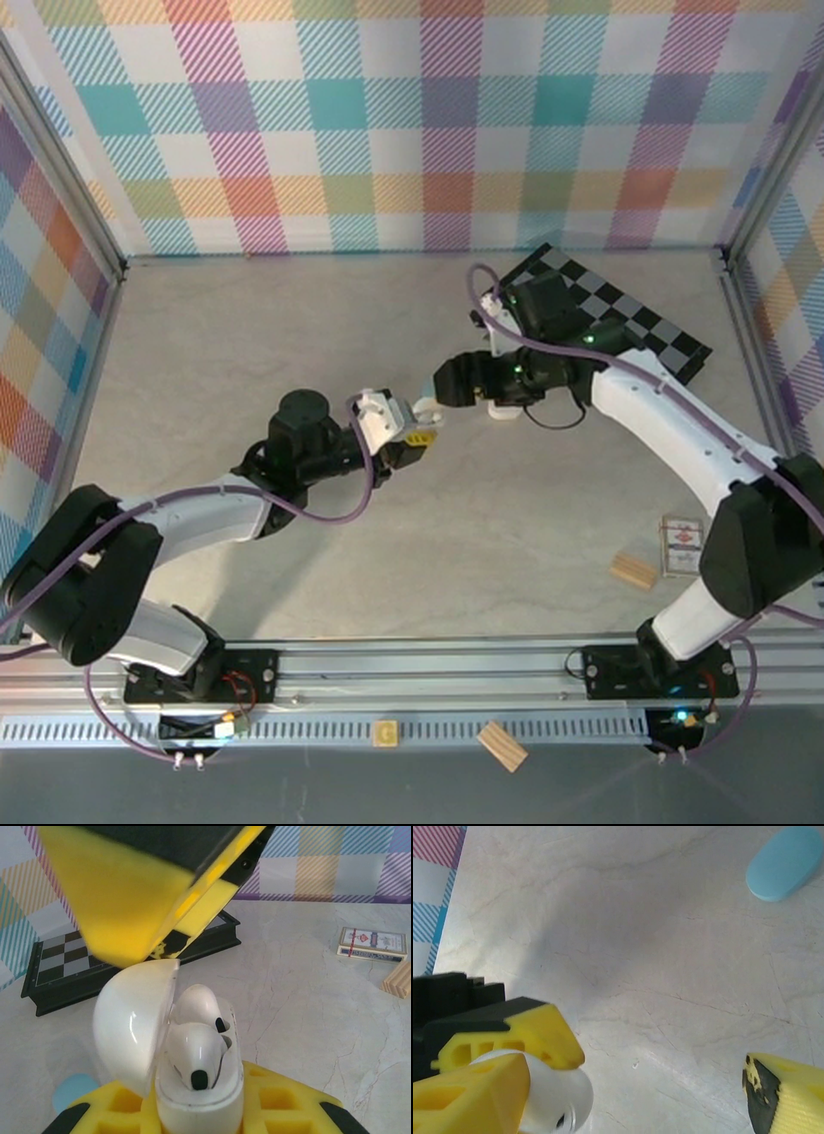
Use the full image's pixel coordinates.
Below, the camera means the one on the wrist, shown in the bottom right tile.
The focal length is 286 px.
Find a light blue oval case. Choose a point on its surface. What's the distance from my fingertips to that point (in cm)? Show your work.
Where the fingertips would meet: at (634, 1068), depth ≈ 9.3 cm
Light blue oval case: at (786, 862), depth ≈ 21.6 cm
Ahead = object depth - fingertip depth = 21.6 - 9.3 = 12.3 cm
Right of the fingertips ≈ 11.8 cm
Down from the fingertips ≈ -11.0 cm
Distance = √(ahead² + right² + down²) = √(12.3² + 11.8² + (-11.0)²) = 20.3 cm
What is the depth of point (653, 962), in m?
0.30
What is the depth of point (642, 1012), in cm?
30.9
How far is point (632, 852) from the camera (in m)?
0.33
